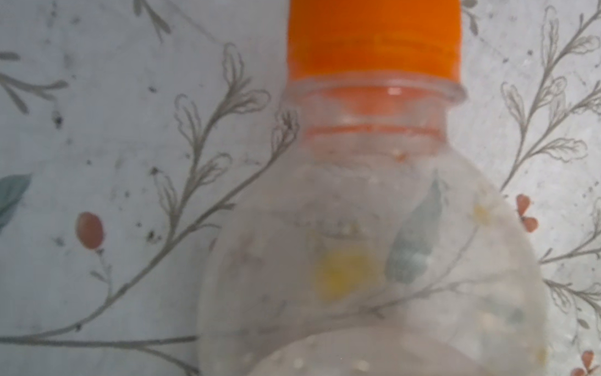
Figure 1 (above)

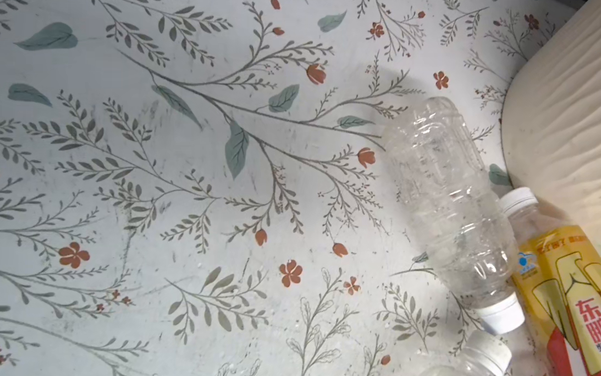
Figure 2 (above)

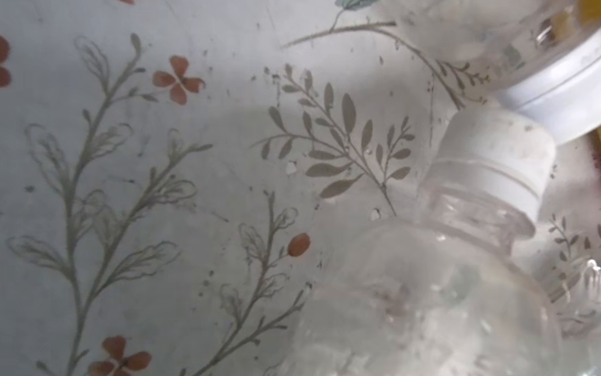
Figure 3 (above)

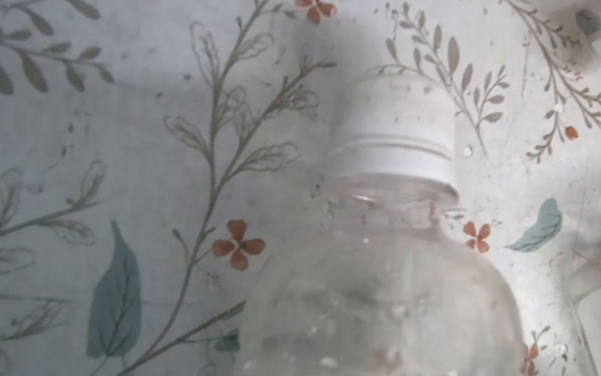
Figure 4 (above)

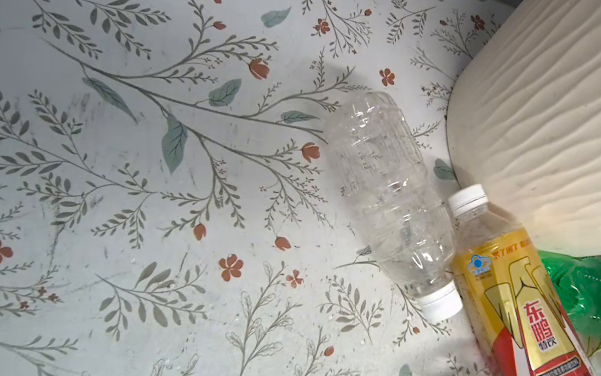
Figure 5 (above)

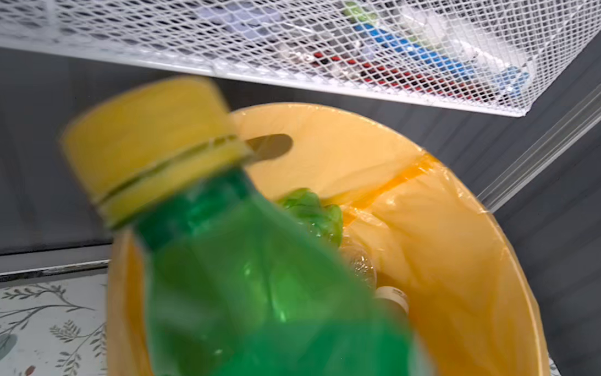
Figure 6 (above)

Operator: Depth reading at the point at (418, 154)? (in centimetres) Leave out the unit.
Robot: 29.9
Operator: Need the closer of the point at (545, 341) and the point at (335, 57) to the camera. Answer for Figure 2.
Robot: point at (545, 341)
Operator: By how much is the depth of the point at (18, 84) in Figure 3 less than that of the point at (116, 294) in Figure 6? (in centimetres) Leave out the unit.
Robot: 5.6
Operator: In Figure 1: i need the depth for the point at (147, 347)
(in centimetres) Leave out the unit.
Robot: 9.9
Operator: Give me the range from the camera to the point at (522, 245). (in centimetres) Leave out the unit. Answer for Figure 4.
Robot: 12.9
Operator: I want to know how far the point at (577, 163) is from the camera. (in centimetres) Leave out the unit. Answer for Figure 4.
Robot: 13.3
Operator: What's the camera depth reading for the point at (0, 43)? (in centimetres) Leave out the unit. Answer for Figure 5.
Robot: 28.2
